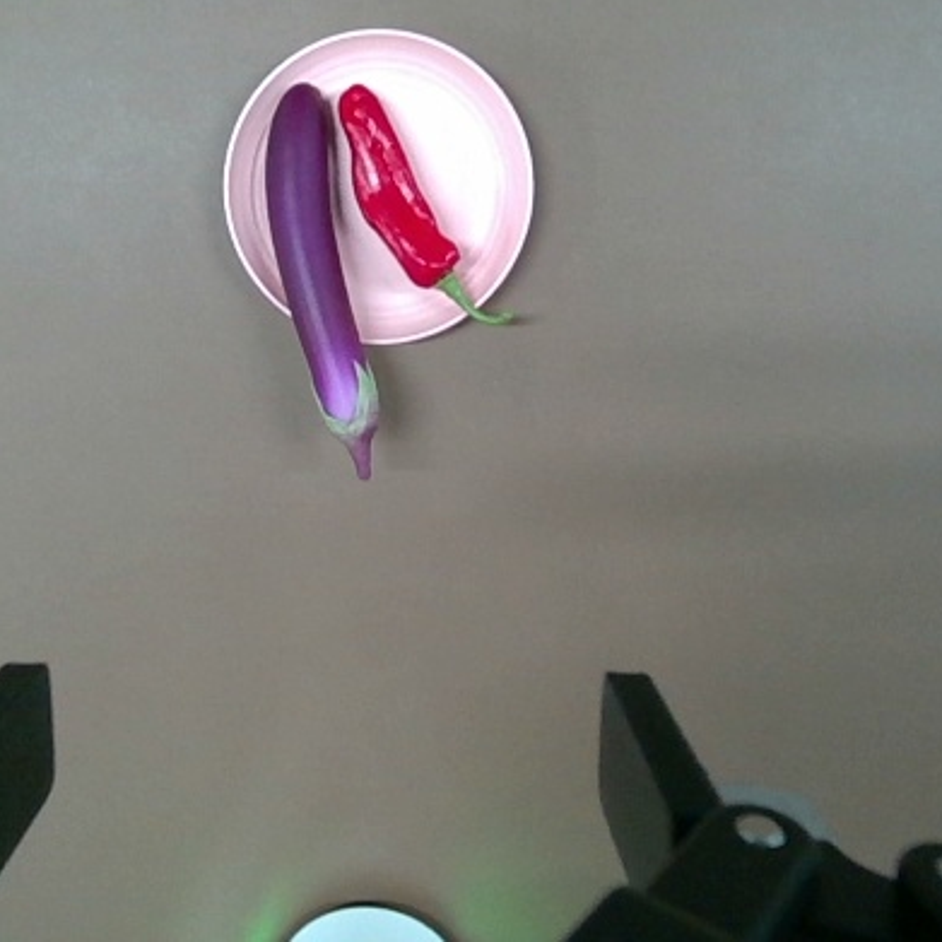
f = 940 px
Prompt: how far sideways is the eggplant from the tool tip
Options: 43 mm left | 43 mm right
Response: 43 mm left

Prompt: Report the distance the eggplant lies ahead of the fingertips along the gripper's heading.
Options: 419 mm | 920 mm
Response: 419 mm

